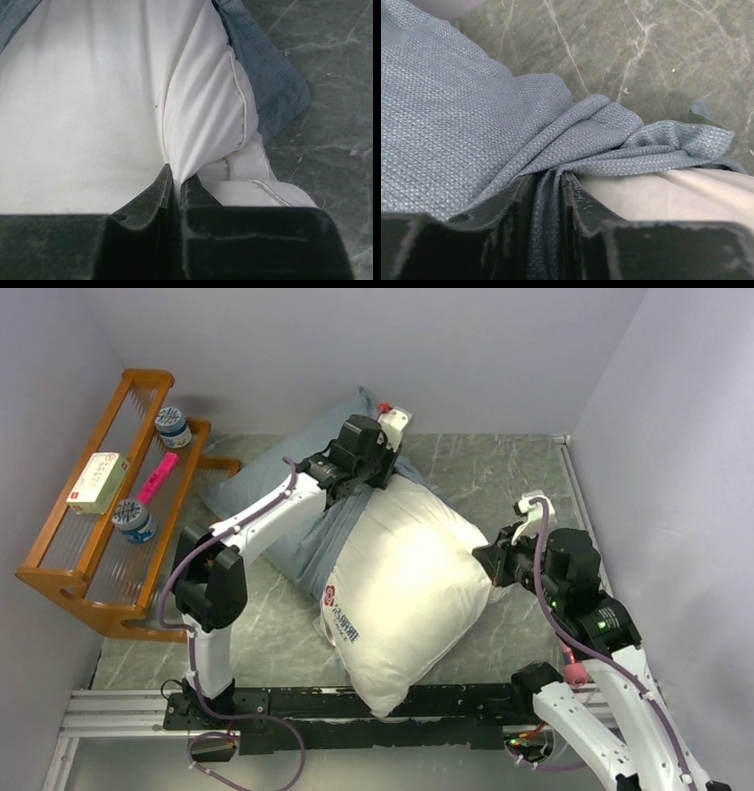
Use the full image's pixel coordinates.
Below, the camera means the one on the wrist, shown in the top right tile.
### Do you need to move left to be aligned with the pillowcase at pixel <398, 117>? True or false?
True

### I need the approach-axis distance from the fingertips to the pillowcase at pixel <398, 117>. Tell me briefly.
1.8 cm from the fingertips.

